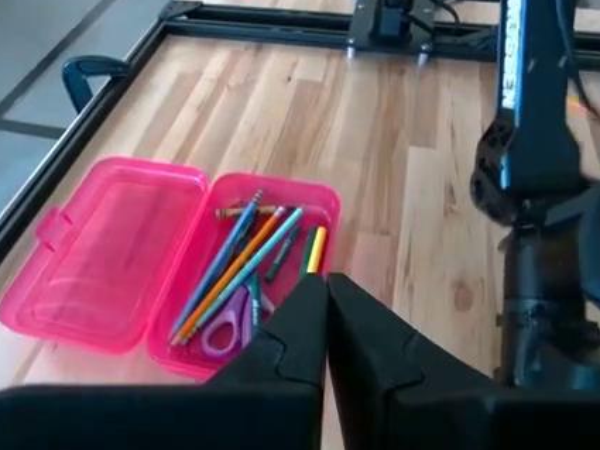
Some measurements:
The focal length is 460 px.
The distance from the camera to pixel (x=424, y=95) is 0.650 m.
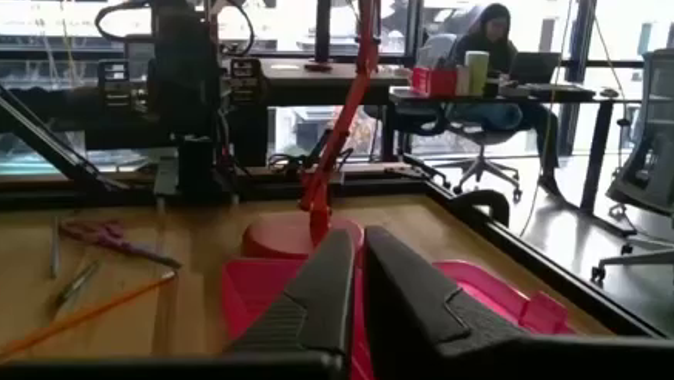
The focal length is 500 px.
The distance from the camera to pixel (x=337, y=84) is 1.098 m.
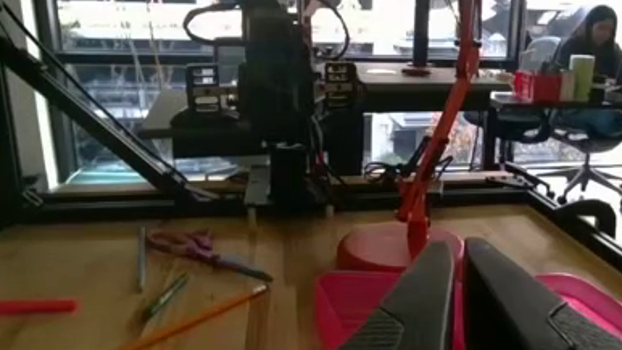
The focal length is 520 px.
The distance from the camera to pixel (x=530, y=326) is 0.063 m.
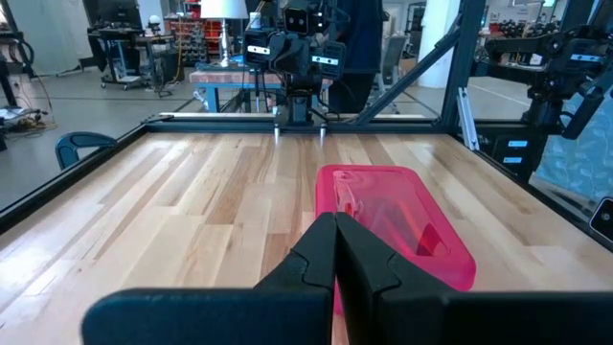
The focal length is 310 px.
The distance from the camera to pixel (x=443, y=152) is 0.663 m.
